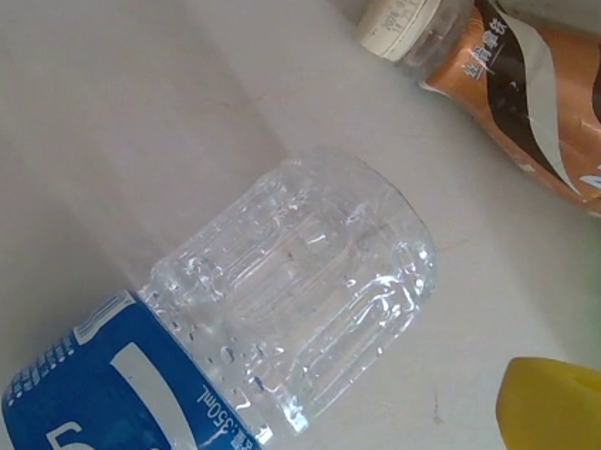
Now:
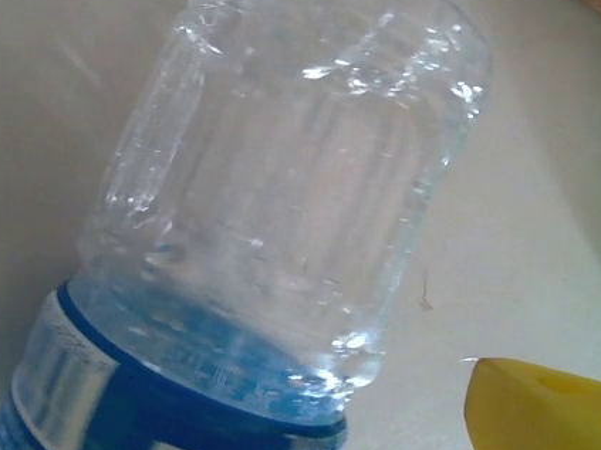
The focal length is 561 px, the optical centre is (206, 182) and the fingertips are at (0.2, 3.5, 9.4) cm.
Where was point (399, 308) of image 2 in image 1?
[414, 419]
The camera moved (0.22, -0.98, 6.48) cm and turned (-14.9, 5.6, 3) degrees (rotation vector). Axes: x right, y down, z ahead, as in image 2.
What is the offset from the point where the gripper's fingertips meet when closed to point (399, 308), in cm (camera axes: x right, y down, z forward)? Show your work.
Same point in image 1: (414, 419)
Lens distortion: small
With the camera's turn undone = (414, 419) rotated by (14.9, -5.6, -3) degrees = (349, 248)
Disparity in y = 248 - 308 = -60 px
Pixels from centre = 248 - 182 = 66 px
Depth = (focal length * move down - pixels from centre * move ahead) / disparity = (561 * (-0.98) - 66 * 6.48) / (-60) = (-549.78 - 427.68) / (-60) = -977.46 / (-60) = 16.3 cm
Right of the camera = (x - centre x) * depth / focal length = (399 - 206) * 16.3 / 561 = 5.6 cm
Down from the camera = (y - centre y) * depth / focal length = (308 - 182) * 16.3 / 561 = 3.7 cm
From the fingertips = (right, down, depth) - fingertips = (5.6, 3.7, 16.3) - (0.2, 3.5, 9.4) = (5.4, 0.2, 6.9) cm
Between the fingers? no
